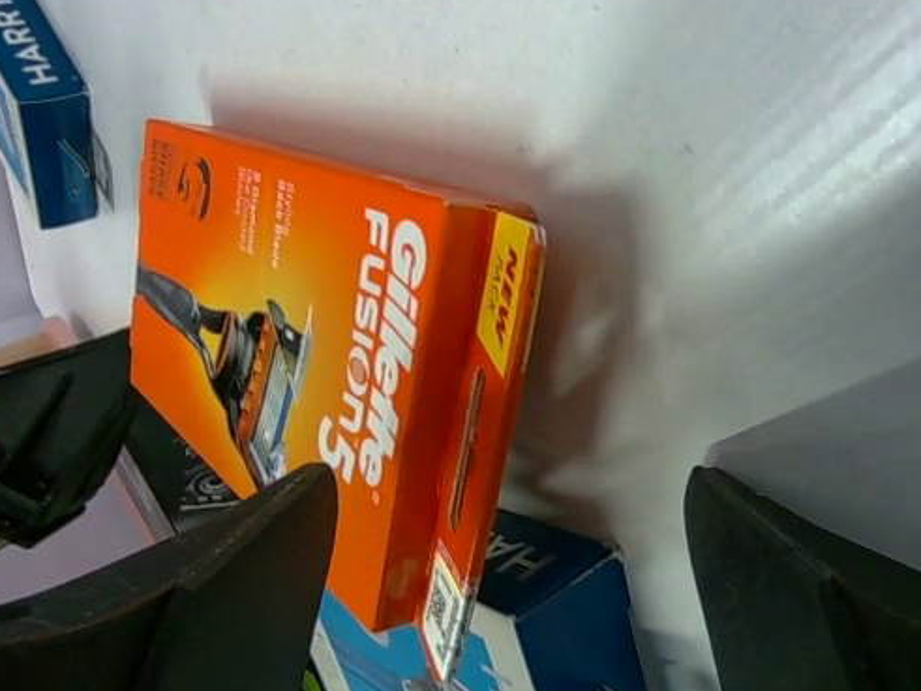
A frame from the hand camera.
Question: Judging sizes from this photo as if everything were the same distance away, would you overestimate or underestimate the size of the blue pack at pixel <21, 79> relative to the lowest orange pack at pixel <334, 314>?
Answer: Underestimate

Question: Of the lowest orange pack at pixel <334, 314> and the blue pack at pixel <21, 79>, is the lowest orange pack at pixel <334, 314> the one that isn't nearer the camera?
Answer: No

Question: Spin the picture a full turn in its own plane. Which side of the blue pack at pixel <21, 79> is the lowest orange pack at pixel <334, 314> on then, left or right?
Answer: Right

Question: Would a small move of the gripper to the camera's right take it farther from the blue pack at pixel <21, 79>?
Answer: Yes

